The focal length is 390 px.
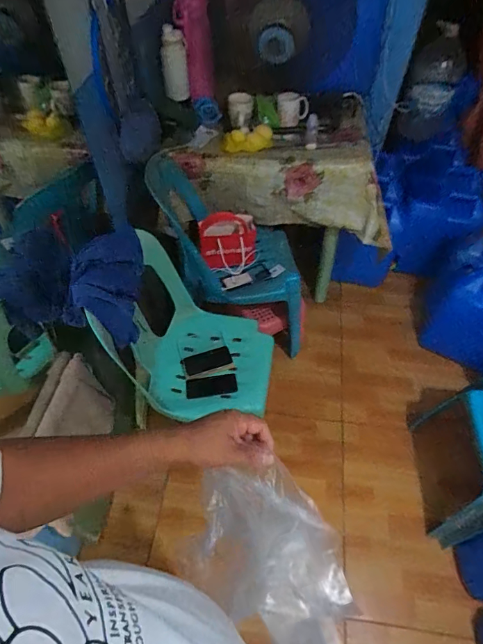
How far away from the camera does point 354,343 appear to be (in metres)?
1.634

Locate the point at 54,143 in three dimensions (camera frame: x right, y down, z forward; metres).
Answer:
(-0.593, -0.564, 1.252)

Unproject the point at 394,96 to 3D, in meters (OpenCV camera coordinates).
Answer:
(0.609, -0.897, 1.595)

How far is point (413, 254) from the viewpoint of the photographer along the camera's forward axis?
5.724ft

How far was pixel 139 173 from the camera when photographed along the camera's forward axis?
1246mm

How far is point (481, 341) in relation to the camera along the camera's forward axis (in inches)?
56.16

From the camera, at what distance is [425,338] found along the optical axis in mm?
1565

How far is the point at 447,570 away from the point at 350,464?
39.2 centimetres

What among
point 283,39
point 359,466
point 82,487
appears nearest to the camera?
point 82,487

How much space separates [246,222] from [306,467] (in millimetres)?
862

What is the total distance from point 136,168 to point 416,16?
1.165 metres

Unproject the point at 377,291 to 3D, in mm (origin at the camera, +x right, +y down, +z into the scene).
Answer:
(621, -137, 1806)

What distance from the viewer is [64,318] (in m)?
0.920

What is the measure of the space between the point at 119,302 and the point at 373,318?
119.1cm

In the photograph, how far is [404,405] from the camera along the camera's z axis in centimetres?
145.3

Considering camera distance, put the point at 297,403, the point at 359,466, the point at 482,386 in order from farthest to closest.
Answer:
the point at 297,403 > the point at 359,466 > the point at 482,386

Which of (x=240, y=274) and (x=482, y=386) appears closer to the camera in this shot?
(x=482, y=386)

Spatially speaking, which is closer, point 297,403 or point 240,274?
point 240,274

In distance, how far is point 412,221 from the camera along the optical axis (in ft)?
5.380

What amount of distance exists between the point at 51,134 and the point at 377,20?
1141 mm

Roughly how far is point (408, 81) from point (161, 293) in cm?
130.1

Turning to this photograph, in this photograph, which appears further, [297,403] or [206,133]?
[297,403]

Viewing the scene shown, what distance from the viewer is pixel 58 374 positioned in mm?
960
